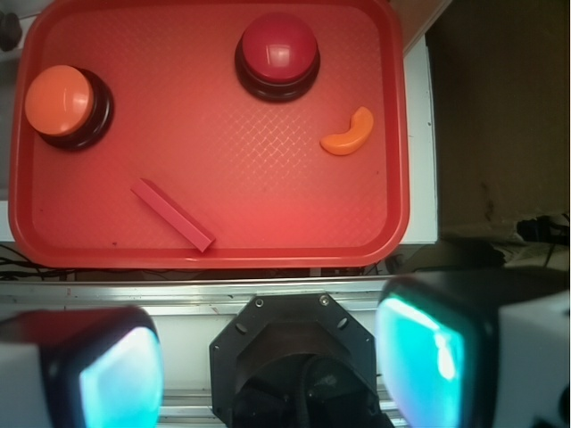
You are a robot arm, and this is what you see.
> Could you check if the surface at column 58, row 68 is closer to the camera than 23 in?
yes
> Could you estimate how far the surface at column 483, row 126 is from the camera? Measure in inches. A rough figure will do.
about 12 in
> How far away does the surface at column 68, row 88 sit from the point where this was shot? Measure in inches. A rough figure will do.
about 10 in
